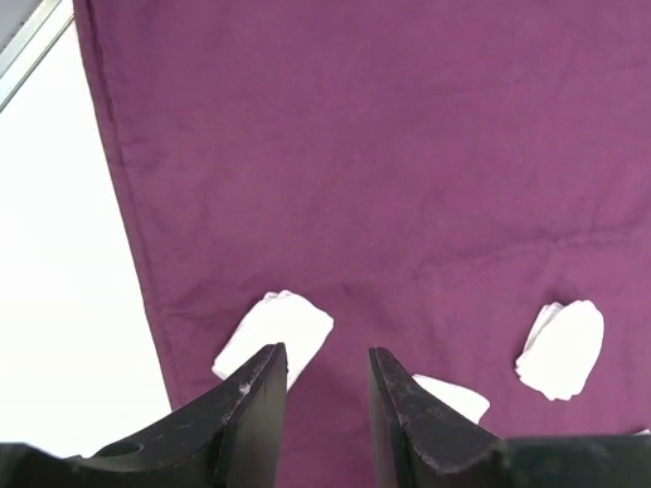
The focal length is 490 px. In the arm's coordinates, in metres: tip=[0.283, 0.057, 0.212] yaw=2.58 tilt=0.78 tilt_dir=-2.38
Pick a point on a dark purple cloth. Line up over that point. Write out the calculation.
Dark purple cloth: pixel (437, 164)
Spot straight below the gripper: (270, 285)
Gap right in the image ~ 0.120 m
Gap up in the image ~ 0.083 m
Image right, in the arm's axes = (cos(yaw), sin(yaw)) = (cos(2.58), sin(2.58)) = (-0.846, 0.533)
Image up, in the arm's axes = (-sin(yaw), cos(yaw)) = (-0.533, -0.846)
Move = gap right * image right + gap up * image up = 0.120 * (-0.846, 0.533) + 0.083 * (-0.533, -0.846) = (-0.146, -0.006) m
Target = tip + move = (0.283, 0.057) + (-0.146, -0.006) = (0.137, 0.051) m
Length of the move = sqrt((-0.146)**2 + (-0.006)**2) = 0.146 m
Lined up already (within 0.02 m)? 0.146 >= 0.02, so no
